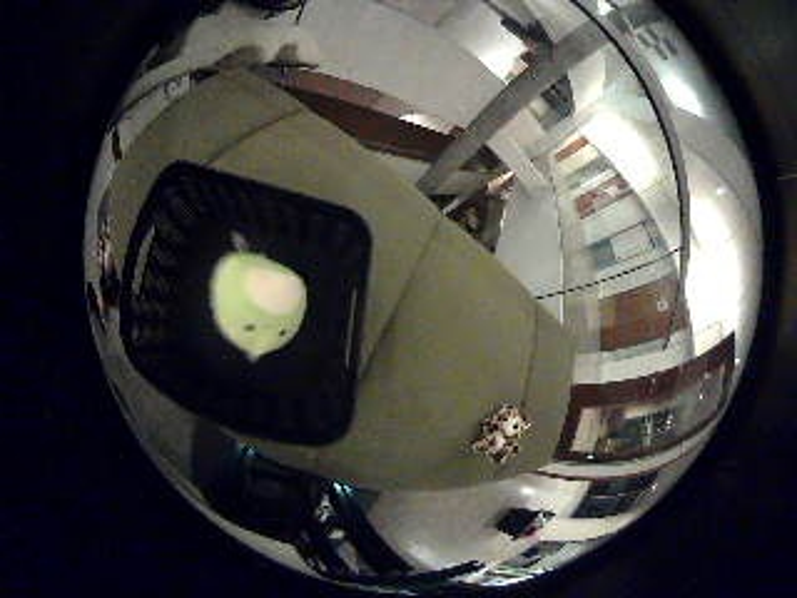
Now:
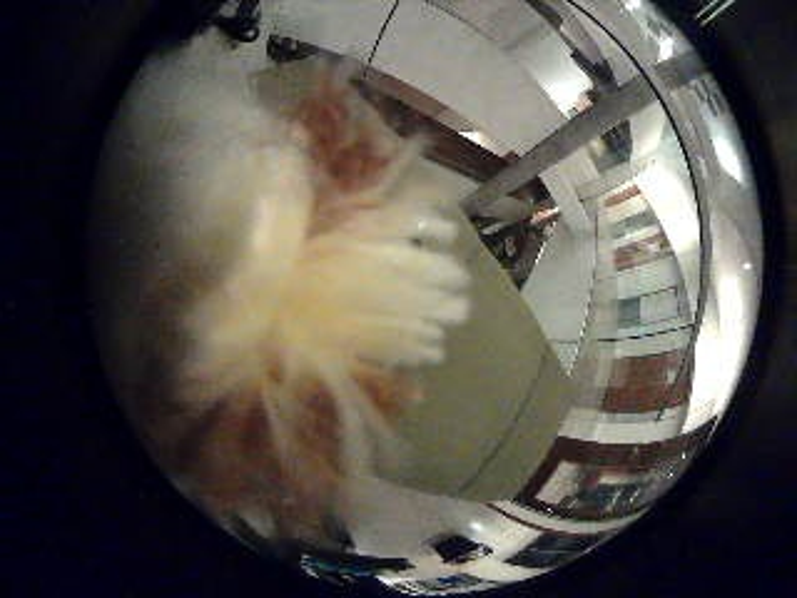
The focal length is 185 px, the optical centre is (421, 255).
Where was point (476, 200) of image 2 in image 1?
[431, 180]
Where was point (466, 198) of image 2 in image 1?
[421, 179]
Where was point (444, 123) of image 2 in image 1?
[383, 110]
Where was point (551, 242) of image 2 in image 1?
[511, 206]
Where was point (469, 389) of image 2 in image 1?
[471, 368]
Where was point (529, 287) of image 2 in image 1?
[501, 251]
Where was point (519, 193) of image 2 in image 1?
[470, 165]
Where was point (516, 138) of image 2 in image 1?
[459, 112]
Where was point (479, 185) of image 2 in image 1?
[430, 165]
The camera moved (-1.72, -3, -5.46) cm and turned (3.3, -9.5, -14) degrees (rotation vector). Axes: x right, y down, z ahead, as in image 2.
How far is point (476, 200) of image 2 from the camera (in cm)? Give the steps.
Match in image 1: (431, 180)
Lens distortion: small
With the camera's turn undone = (431, 180) rotated by (-3.3, 9.5, 14) degrees = (478, 198)
Parallax in x = 478 − 476 = 2 px, too small to triangulate
Depth ≈ 539.7 cm
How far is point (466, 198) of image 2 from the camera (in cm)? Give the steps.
Match in image 1: (421, 179)
Lens distortion: small
With the camera's turn undone = (421, 179) rotated by (-3.3, 9.5, 14) degrees = (469, 196)
Parallax in x = 469 − 466 = 3 px, too small to triangulate
Depth ≈ 554.4 cm
